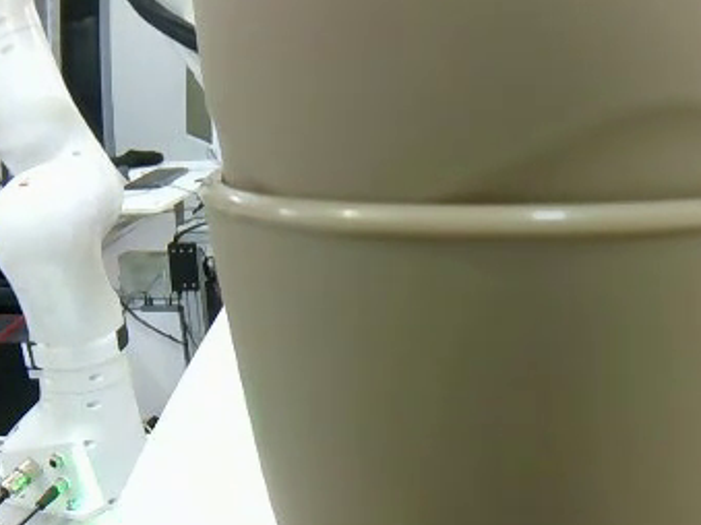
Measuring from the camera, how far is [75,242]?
0.72 m

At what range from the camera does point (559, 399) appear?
0.199 ft

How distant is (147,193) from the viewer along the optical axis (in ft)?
8.79

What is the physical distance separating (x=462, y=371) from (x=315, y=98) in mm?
26

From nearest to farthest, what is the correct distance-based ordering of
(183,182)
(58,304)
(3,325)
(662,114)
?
1. (662,114)
2. (58,304)
3. (3,325)
4. (183,182)

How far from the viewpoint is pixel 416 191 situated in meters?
0.06

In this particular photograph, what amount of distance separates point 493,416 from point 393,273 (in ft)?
0.05

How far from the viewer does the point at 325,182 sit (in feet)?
0.21

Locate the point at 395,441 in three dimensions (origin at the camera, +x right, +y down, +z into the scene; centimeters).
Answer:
(0.4, 1.6, 6.7)

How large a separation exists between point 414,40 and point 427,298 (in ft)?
0.07

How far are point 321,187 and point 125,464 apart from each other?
2.772 feet

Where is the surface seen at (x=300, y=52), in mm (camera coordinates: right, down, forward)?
(-4, -17, 61)

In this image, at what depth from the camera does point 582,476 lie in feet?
0.21

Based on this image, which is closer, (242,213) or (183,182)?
(242,213)

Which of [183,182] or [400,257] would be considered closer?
[400,257]

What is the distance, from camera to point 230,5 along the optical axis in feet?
0.21

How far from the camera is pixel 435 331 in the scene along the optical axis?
0.06 metres

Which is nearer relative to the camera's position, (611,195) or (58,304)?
(611,195)

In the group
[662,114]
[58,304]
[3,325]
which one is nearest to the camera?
[662,114]

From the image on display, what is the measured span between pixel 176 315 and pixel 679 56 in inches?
101.81

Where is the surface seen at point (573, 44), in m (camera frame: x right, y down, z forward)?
(0.016, -0.017, 0.053)

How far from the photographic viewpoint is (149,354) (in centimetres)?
254.8
